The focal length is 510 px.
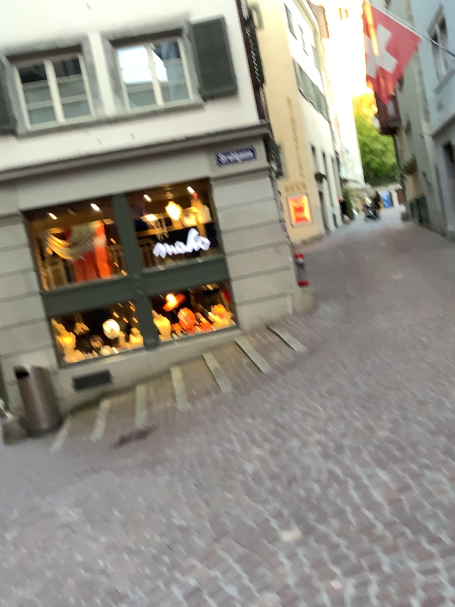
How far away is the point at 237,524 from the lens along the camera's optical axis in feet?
10.3

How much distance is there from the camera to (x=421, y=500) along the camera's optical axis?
275cm

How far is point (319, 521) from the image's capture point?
2.86m

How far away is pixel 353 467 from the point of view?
11.2ft

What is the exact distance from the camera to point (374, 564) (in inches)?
92.4

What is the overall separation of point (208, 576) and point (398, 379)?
2.95m

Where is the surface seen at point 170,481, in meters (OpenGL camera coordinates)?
(-0.47, -1.54, -4.25)

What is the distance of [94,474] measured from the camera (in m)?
4.97

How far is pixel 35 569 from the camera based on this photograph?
3420 millimetres

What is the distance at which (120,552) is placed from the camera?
3.25 m

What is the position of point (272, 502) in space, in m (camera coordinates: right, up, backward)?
(0.30, -1.33, -3.28)

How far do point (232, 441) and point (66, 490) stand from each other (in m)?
1.61

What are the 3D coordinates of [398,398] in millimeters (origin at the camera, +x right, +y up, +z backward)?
(1506, -889, -4453)

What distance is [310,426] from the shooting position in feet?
14.6
